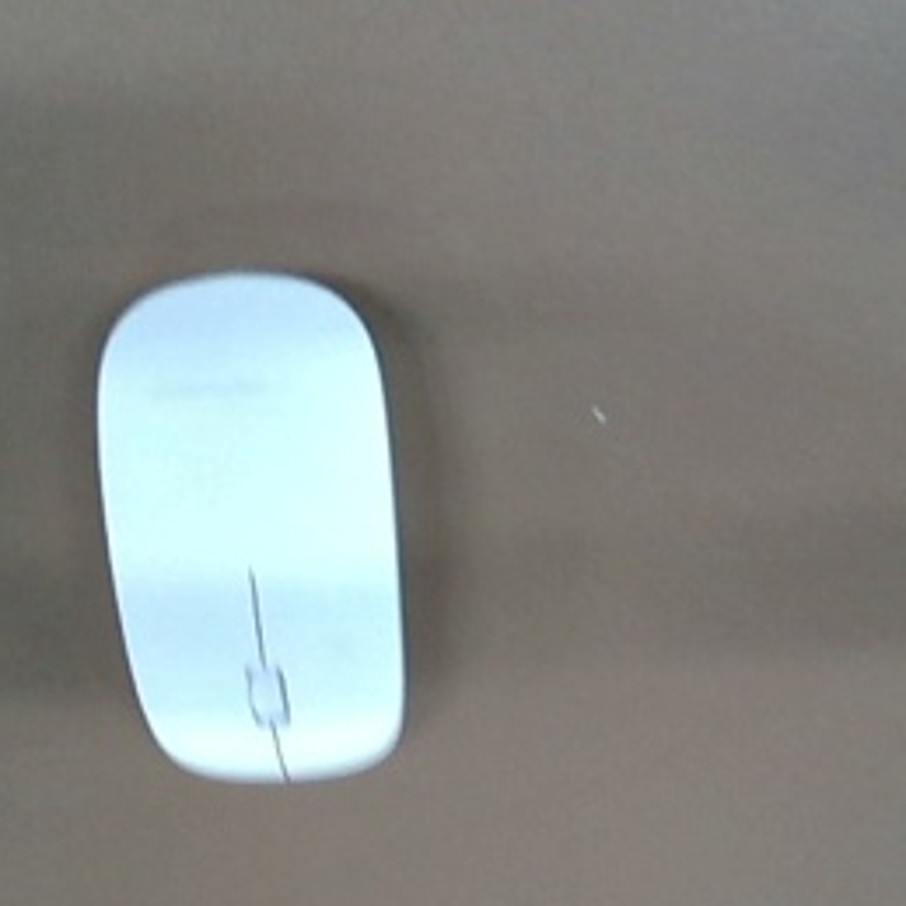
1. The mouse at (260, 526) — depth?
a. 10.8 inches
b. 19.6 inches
a
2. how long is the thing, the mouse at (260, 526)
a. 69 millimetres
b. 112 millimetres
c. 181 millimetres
b
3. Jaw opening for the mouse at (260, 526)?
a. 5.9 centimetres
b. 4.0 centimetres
a
